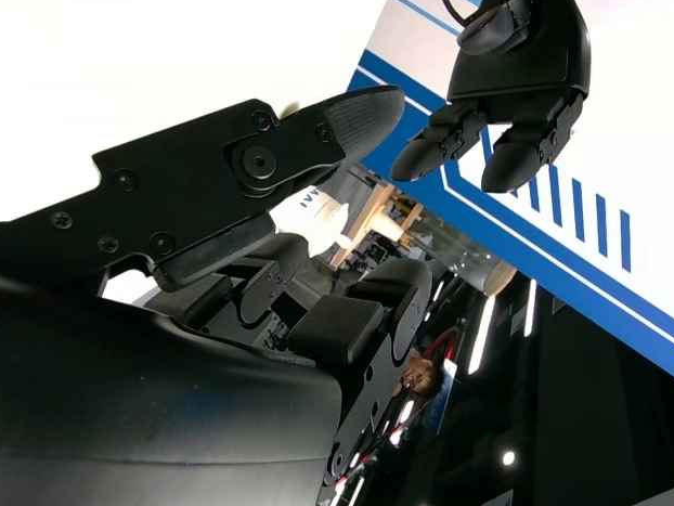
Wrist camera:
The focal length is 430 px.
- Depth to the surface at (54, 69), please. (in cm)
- 22.8 cm
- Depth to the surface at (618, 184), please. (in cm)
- 99.4 cm
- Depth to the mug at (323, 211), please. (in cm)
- 62.6 cm
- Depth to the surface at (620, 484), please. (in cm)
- 242.0 cm
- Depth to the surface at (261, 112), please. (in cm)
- 8.6 cm
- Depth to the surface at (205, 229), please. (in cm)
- 7.9 cm
